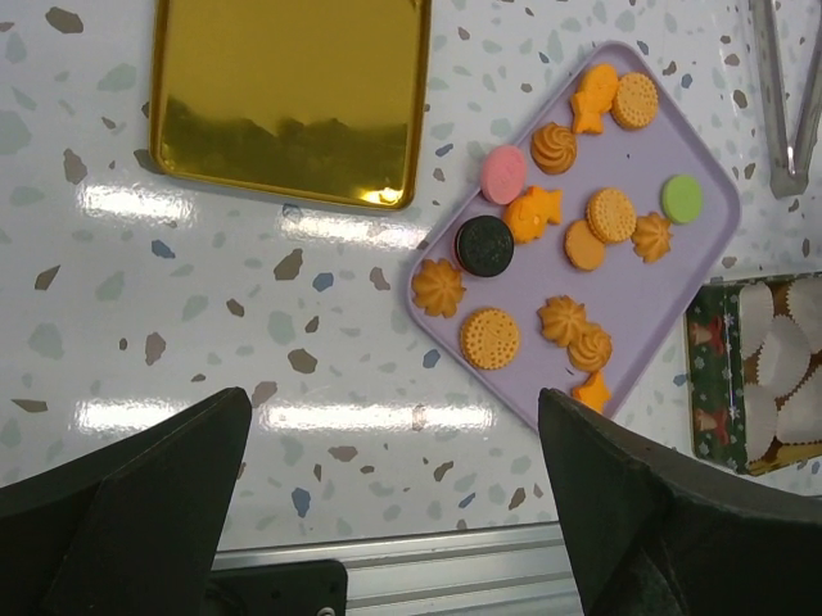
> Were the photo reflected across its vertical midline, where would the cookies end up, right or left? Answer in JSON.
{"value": "left"}
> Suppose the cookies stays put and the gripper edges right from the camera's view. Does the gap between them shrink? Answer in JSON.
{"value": "yes"}
